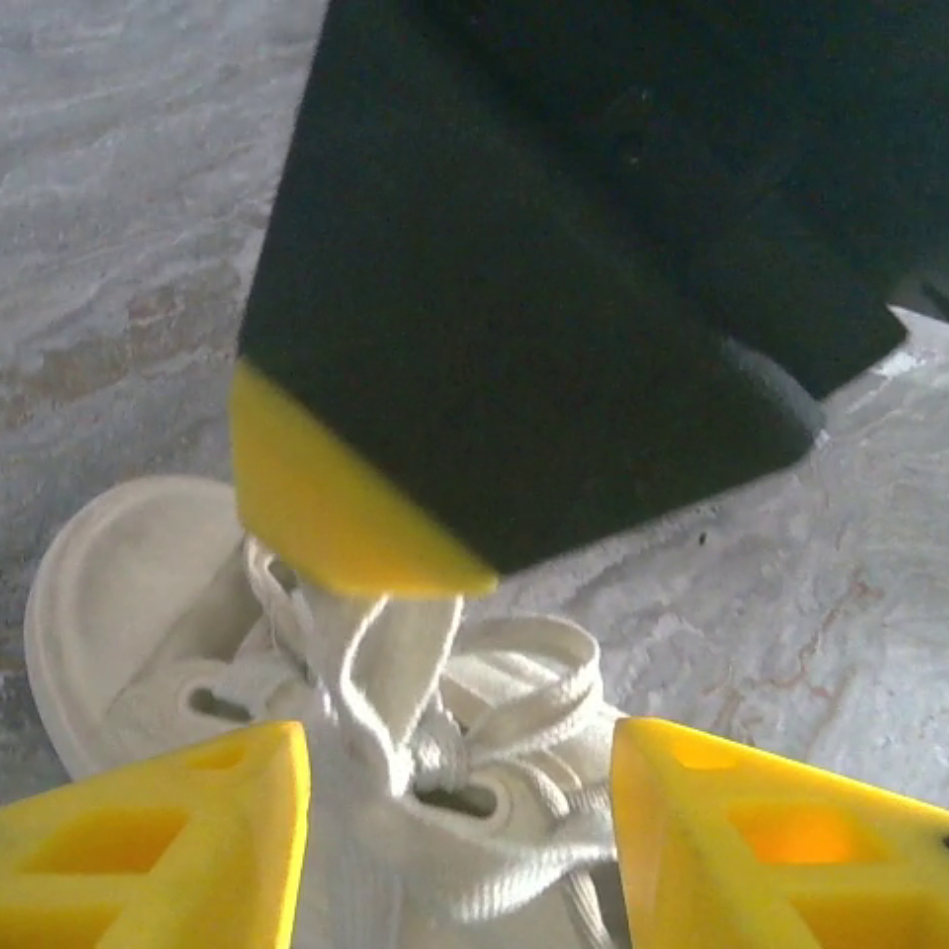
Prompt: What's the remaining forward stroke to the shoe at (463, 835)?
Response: 32 mm

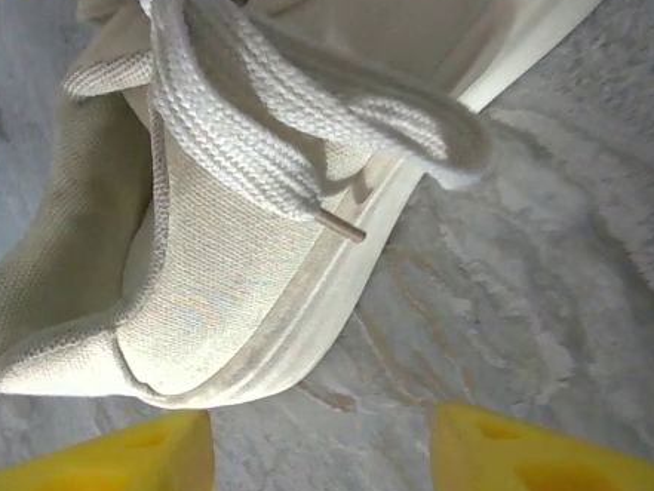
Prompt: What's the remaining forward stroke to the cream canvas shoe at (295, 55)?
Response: 42 mm

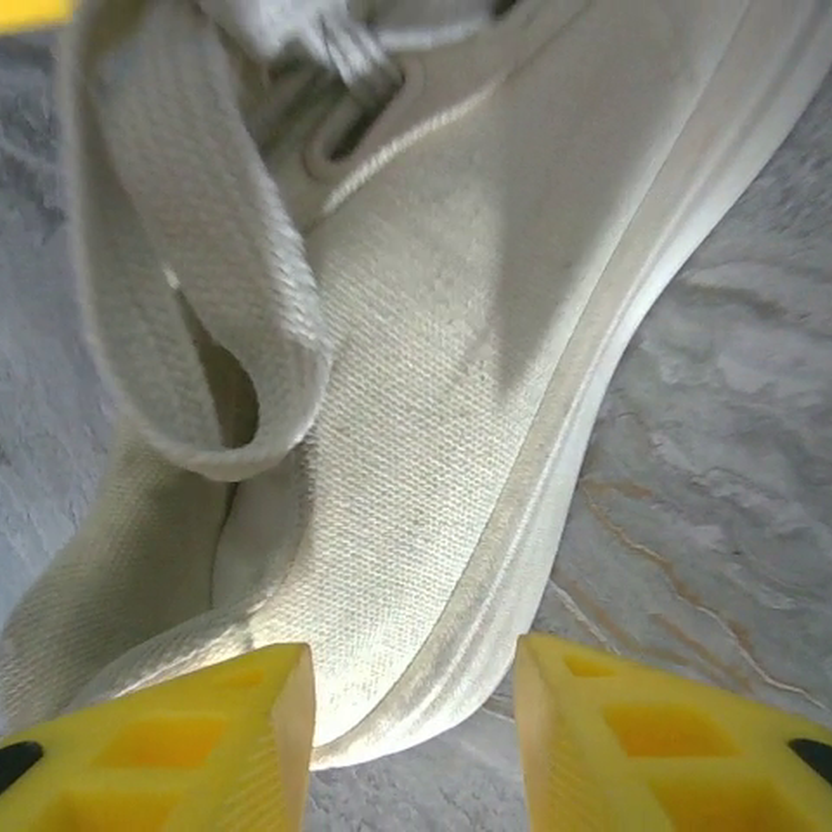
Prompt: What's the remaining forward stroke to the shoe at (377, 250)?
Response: 29 mm

